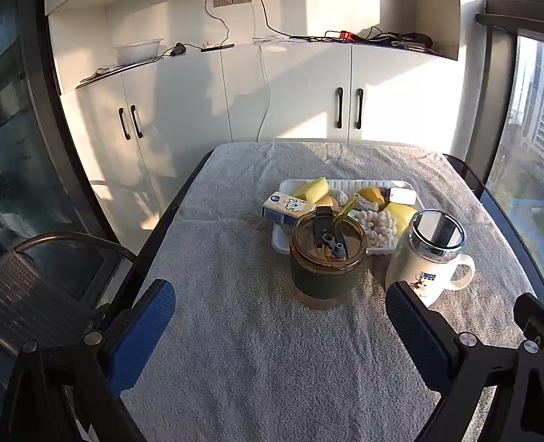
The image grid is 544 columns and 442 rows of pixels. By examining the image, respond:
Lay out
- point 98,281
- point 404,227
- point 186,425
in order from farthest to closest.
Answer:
point 98,281 > point 404,227 > point 186,425

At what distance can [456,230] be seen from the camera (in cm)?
25.8

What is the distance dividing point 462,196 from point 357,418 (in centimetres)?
52.6

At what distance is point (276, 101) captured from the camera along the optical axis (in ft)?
2.423

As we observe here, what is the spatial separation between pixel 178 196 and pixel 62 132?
842mm

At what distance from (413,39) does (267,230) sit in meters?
0.822

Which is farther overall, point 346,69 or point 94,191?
point 94,191

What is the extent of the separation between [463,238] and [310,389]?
0.250m

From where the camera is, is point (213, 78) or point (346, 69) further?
point (213, 78)

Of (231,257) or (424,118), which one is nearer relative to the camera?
(231,257)

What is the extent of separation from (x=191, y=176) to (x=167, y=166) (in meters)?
0.377

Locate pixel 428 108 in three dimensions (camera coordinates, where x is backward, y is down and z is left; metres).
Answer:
(-0.675, -0.357, -0.503)

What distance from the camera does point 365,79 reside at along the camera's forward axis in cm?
65.4

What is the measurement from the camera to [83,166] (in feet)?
3.218

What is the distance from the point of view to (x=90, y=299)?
1.117 metres

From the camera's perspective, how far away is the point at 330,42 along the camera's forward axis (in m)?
0.613

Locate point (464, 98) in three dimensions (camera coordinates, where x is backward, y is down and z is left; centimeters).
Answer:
(-62.0, -39.8, -63.3)

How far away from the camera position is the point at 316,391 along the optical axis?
0.249 metres

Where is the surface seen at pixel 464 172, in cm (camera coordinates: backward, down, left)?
(-59.5, -13.4, -55.0)

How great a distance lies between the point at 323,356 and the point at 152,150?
90.9 cm

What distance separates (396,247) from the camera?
0.308 metres

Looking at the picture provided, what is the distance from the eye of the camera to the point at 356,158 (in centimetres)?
64.4

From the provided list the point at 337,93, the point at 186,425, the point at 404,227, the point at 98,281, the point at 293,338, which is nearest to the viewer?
the point at 186,425
